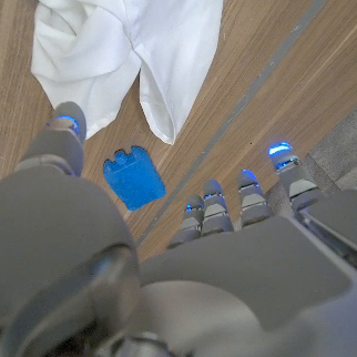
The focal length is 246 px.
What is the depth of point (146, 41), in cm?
26.2
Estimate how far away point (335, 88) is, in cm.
45.9
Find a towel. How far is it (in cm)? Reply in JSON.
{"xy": [124, 28], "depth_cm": 22.5}
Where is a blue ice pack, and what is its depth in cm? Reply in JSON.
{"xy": [133, 178], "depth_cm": 44.3}
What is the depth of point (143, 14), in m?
0.228
